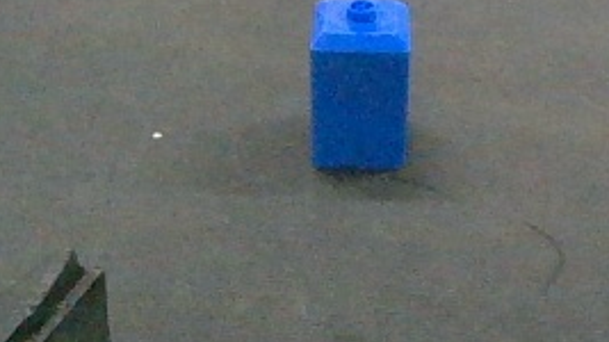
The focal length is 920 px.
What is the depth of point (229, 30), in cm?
56.8
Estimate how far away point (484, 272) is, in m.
0.40
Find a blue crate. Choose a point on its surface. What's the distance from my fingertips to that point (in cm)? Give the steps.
Where the fingertips would meet: at (491, 260), depth ≈ 10.0 cm
Blue crate: at (359, 33), depth ≈ 42.1 cm
Forward = object depth - fingertip depth = 42.1 - 10.0 = 32.1 cm
Right of the fingertips ≈ -3.3 cm
Down from the fingertips ≈ -3.2 cm
Distance = √(forward² + right² + down²) = √(32.1² + (-3.3)² + (-3.2)²) = 32.4 cm
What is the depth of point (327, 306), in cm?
37.7
